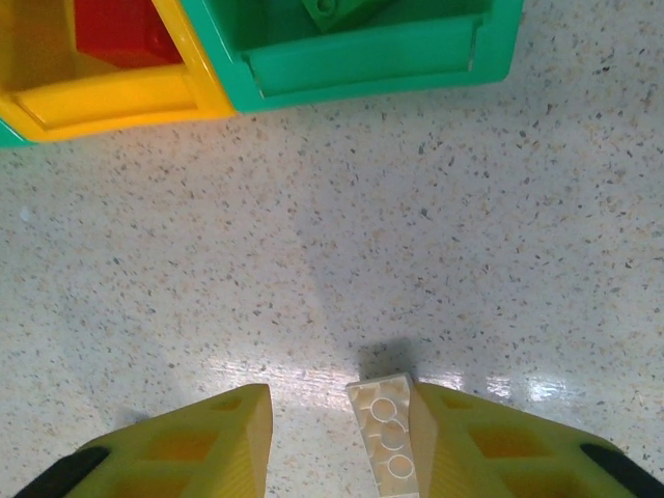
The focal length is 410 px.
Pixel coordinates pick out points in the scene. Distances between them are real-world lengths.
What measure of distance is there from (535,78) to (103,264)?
265 millimetres

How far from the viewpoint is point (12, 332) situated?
280mm

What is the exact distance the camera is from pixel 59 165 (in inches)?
9.91

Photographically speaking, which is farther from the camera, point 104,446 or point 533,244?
point 533,244

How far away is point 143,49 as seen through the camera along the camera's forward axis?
19.2 centimetres

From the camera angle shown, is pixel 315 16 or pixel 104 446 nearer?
pixel 104 446

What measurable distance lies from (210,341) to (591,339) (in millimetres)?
209

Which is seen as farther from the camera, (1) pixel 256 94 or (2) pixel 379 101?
(2) pixel 379 101

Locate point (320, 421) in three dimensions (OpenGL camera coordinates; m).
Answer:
(-0.008, -0.100, -0.239)

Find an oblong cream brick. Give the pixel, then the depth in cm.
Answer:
(385, 441), 21.0 cm

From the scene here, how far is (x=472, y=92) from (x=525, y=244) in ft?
0.257

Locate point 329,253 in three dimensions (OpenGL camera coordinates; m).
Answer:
(-0.002, 0.000, -0.223)

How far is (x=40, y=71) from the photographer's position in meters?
0.213

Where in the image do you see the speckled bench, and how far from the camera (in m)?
[416,239], 0.212 m

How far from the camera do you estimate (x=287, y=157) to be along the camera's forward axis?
0.720 ft

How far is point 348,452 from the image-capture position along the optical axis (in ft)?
0.782

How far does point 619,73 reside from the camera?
18.1 cm

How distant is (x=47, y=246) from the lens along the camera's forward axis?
26.3 centimetres

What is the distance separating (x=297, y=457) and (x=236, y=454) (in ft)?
0.671
